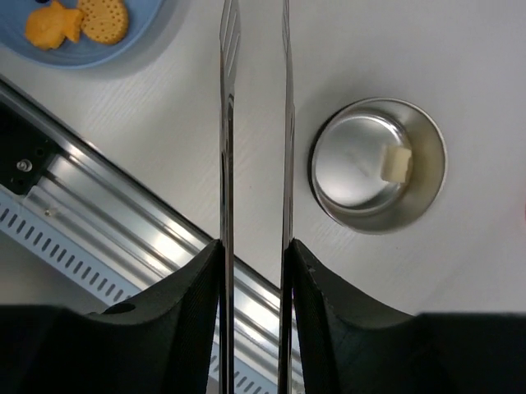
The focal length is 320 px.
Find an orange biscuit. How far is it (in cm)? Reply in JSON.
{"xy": [104, 24], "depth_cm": 30.0}
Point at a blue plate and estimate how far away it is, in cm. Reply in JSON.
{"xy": [86, 53], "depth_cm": 31.5}
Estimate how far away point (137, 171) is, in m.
0.341
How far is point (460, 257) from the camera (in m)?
0.352
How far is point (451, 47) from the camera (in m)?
0.314
